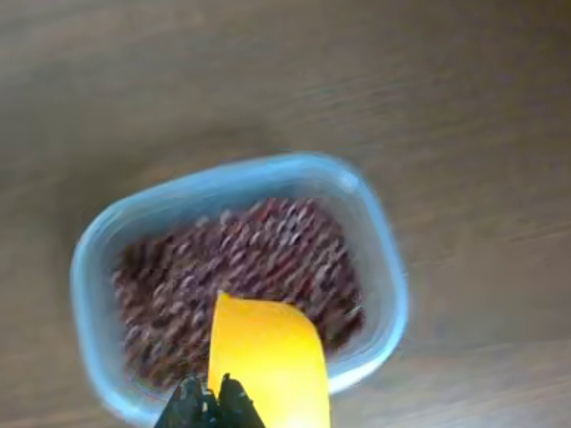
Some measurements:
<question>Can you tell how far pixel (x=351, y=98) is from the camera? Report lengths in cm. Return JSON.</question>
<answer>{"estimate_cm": 34.7}</answer>
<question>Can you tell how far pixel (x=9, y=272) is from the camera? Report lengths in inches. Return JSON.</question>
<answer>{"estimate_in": 11.6}</answer>
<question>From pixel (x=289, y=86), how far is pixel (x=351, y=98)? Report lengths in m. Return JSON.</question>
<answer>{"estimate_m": 0.044}</answer>
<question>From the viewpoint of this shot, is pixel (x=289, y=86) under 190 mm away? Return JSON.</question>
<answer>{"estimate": false}</answer>
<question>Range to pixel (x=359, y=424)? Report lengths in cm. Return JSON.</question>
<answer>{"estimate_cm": 29.3}</answer>
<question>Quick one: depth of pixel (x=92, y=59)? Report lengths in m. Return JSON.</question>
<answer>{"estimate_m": 0.339}</answer>
